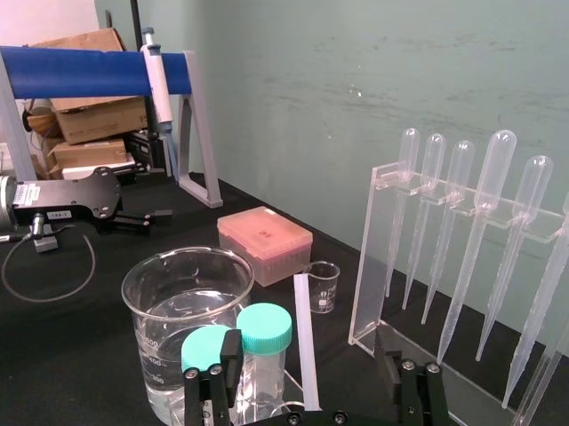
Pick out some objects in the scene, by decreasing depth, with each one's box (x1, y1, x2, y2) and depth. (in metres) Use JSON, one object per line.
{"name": "brown cardboard box", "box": [34, 28, 147, 145], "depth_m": 1.631}
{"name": "brown cardboard box", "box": [49, 139, 126, 174], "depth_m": 1.597}
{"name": "pink plastic box", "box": [218, 207, 313, 287], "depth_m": 0.438}
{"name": "small glass beaker", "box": [303, 261, 341, 313], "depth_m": 0.416}
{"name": "clear acrylic rack", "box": [349, 162, 569, 426], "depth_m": 0.296}
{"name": "glass beaker", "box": [122, 247, 254, 424], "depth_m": 0.290}
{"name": "white micropipette", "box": [386, 128, 420, 297], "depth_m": 0.266}
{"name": "white micropipette", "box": [402, 134, 446, 310], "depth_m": 0.257}
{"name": "white micropipette", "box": [421, 140, 475, 325], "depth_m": 0.232}
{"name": "white micropipette", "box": [502, 194, 569, 408], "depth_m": 0.227}
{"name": "plastic dropper pipette", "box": [437, 130, 517, 364], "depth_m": 0.208}
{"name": "clear tube turquoise cap", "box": [236, 304, 293, 356], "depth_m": 0.205}
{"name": "plastic dropper pipette", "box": [476, 155, 553, 361], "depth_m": 0.199}
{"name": "clear tube turquoise cap", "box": [181, 325, 230, 372], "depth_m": 0.187}

